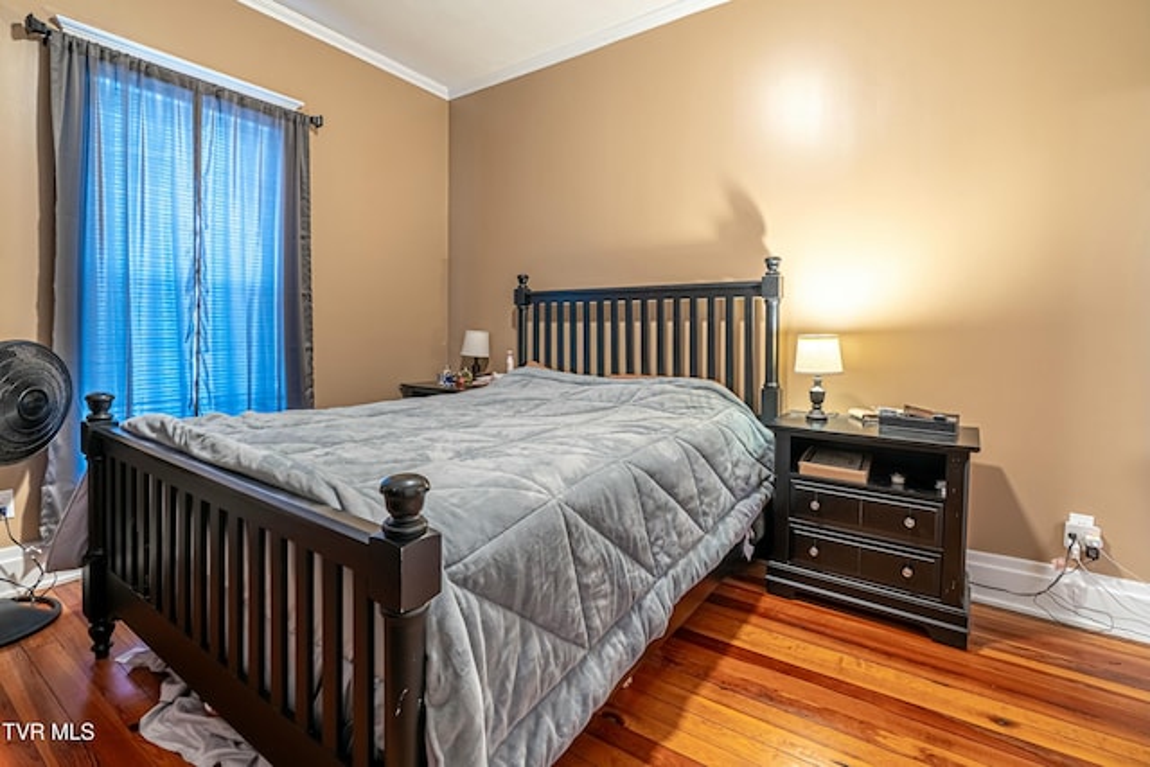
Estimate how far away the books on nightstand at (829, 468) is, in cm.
229.9
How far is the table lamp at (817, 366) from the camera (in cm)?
241.8
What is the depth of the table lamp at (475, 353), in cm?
382.6
